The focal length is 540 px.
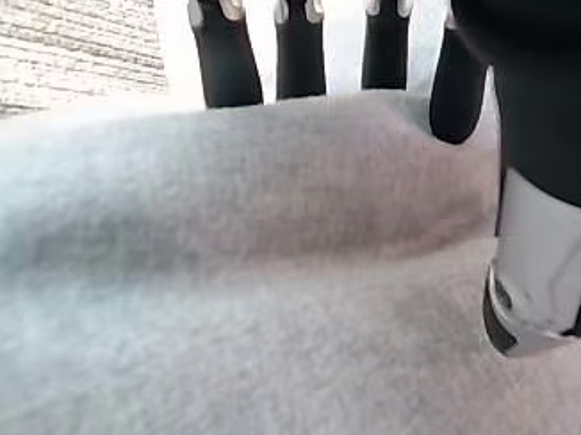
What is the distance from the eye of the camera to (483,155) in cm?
10.9

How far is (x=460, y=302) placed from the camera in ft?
0.378

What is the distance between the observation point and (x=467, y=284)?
0.380 ft

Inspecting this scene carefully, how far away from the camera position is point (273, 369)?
0.104 m

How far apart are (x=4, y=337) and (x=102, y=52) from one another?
26.0 cm

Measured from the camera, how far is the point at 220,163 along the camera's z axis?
0.112 metres

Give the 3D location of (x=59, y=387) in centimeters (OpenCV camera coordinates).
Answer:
(-3.5, 2.6, 9.7)

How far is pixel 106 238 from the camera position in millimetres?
107

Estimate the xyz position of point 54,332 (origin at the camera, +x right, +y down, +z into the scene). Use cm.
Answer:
(-3.8, 1.8, 10.1)

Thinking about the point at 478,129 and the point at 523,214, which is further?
the point at 478,129

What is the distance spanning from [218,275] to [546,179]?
0.067 m

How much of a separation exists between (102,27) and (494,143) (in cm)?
28.9

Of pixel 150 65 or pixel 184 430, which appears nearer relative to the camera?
pixel 184 430

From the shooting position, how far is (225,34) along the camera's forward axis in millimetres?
114

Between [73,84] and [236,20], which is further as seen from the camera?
[73,84]

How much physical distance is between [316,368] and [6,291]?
5.5 cm

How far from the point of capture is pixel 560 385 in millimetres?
111

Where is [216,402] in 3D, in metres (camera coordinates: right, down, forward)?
(-0.012, 0.031, 0.100)

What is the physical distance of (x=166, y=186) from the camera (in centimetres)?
10.9

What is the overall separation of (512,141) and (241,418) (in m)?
0.066

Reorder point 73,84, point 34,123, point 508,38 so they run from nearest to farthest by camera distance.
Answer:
point 508,38 < point 34,123 < point 73,84

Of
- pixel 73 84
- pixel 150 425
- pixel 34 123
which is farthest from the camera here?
pixel 73 84

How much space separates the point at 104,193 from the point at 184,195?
0.046 feet
